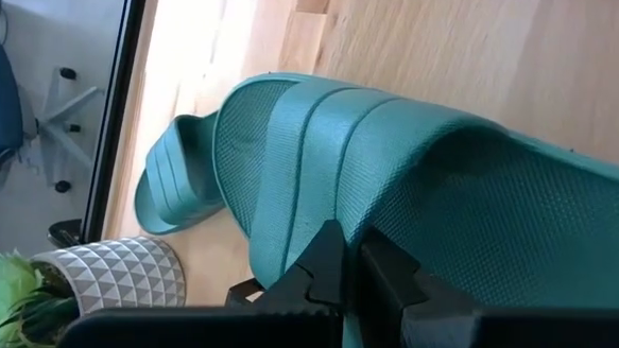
how far between the ribbed strap located at x=330, y=144 and pixel x=448, y=170
Roughly is fine. ~5 centimeters
Is it the case that pixel x=147, y=80 is closer to the camera than the ribbed strap located at x=330, y=144? no
Say how much deeper pixel x=327, y=66 sits than pixel x=489, y=236. Roughly is fine. Pixel x=327, y=66 is 22 centimeters farther back.
Say the depth of pixel x=45, y=91. Roughly is fine. Its depth is about 208 centimeters.
How far is pixel x=539, y=173 located from pixel x=173, y=30? Roughly is fine. approx 44 centimeters
How much distance separates the camera from pixel x=539, y=173? Roughly is fine. Maybe 12 centimeters.
Check whether the distance from the camera to pixel x=448, y=170 exceeds 20 centimeters. no
What's the distance from my viewpoint to pixel x=173, y=30? Roughly is fine. Looks like 44 centimeters.
